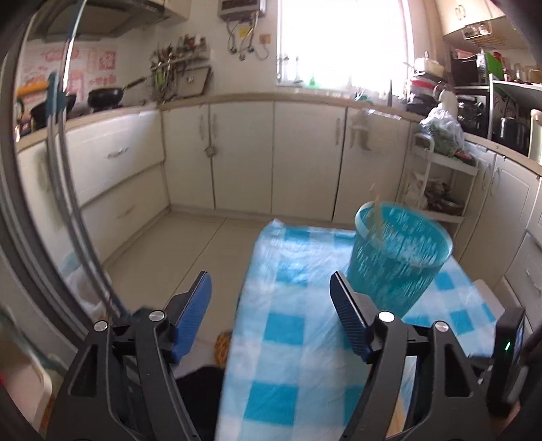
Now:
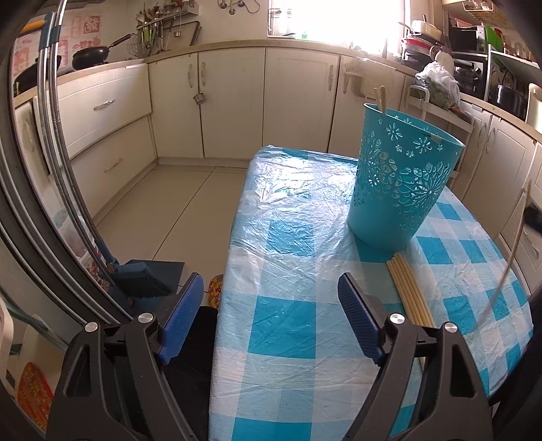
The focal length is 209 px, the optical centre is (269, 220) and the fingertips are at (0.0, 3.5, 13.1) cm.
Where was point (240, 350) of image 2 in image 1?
[237, 417]
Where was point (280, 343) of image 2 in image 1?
[268, 414]
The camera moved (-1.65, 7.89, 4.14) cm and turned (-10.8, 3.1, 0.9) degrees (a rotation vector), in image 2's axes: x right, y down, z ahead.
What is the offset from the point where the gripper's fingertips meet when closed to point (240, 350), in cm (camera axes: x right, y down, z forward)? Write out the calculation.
In image 1: (237, 417)
Lens distortion: too large to triangulate
Depth ≈ 14.1 cm
Right of the camera ≈ -2.3 cm
Down from the camera ≈ 10.3 cm
From the fingertips = (right, down, depth) - fingertips = (-2.3, 10.3, 14.1) - (0.0, 3.5, 13.1) = (-2.3, 6.8, 1.0) cm
Between the fingers? no
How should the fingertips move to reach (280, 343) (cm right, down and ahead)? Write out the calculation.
In image 1: (268, 414)
Lens distortion: significant, but it mostly cancels in the depth
Without the rotation = (268, 414) rotated by (10.8, -3.1, -0.9) degrees = (260, 351)
Shift in x = 260 - 280 = -20 px
Pixels from centre = 260 - 269 = -9 px
Depth = (focal length · move right - pixels from centre · move ahead) / shift = (209 · (-1.65) - (-9) · 4.14) / (-20) = (-344.85 - (-37.26)) / (-20) = -307.59 / (-20) = 15.4 cm
Right of the camera ≈ 1.0 cm
Down from the camera ≈ 10.4 cm
From the fingertips = (right, down, depth) - fingertips = (1.0, 10.4, 15.4) - (0.0, 3.5, 13.1) = (1.0, 6.9, 2.3) cm
Between the fingers? no
